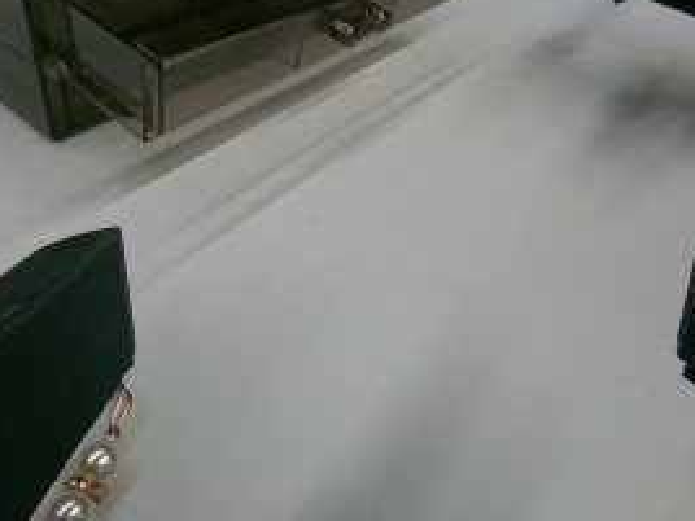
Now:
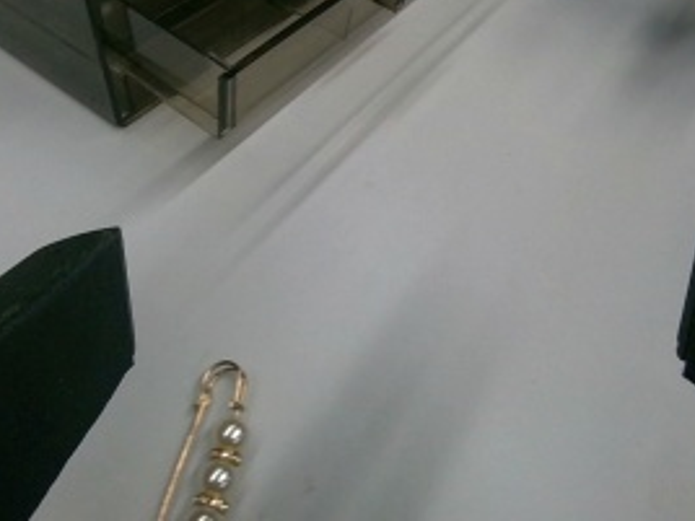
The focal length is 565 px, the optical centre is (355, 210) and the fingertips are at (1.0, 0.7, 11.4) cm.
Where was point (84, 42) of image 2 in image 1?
[20, 42]
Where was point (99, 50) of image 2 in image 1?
[35, 49]
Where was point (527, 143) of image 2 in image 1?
[485, 191]
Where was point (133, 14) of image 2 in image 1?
[74, 13]
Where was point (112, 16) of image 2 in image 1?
[54, 17]
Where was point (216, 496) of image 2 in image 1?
out of view
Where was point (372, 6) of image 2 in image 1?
[326, 39]
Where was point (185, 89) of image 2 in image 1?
[120, 95]
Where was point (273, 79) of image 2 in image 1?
[217, 99]
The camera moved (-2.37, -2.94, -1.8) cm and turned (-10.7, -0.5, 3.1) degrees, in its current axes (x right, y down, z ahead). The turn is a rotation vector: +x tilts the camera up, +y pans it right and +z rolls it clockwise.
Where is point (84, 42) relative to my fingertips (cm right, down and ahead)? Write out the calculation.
Match in image 1: (20, 42)
Lens distortion: small
Without the rotation = (20, 42) rotated by (10.7, 0.5, -3.1) degrees = (-10, -59)
Shift in y = -59 - 42 = -101 px
Pixels from centre = -59 - 210 = -269 px
Depth = (focal length · move down - pixels from centre · move ahead) / shift = (565 · (-2.94) - (-269) · (-1.8)) / (-101) = (-1661.1 - 484.2) / (-101) = -2145.3 / (-101) = 21.2 cm
Right of the camera ≈ -10.3 cm
Down from the camera ≈ -6.4 cm
Offset = (right, down, depth) - fingertips = (-10.3, -6.4, 21.2) - (1.0, 0.7, 11.4) = (-11.3, -7.1, 9.8) cm
Between the fingers? no
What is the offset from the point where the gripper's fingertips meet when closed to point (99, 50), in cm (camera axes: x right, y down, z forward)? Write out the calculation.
Match in image 1: (35, 49)
Lens distortion: small
Without the rotation = (35, 49) rotated by (10.7, 0.5, -3.1) degrees = (7, -52)
Shift in y = -52 - 50 = -102 px
Pixels from centre = -52 - 210 = -262 px
Depth = (focal length · move down - pixels from centre · move ahead) / shift = (565 · (-2.94) - (-262) · (-1.8)) / (-102) = (-1661.1 - 471.6) / (-102) = -2132.7 / (-102) = 20.9 cm
Right of the camera = (x - centre x) · depth / focal length = (99 - 355) · 20.9 / 565 = -9.5 cm
Down from the camera = (y - centre y) · depth / focal length = (50 - 210) · 20.9 / 565 = -5.9 cm
Offset = (right, down, depth) - fingertips = (-9.5, -5.9, 20.9) - (1.0, 0.7, 11.4) = (-10.5, -6.6, 9.5) cm
Between the fingers? no
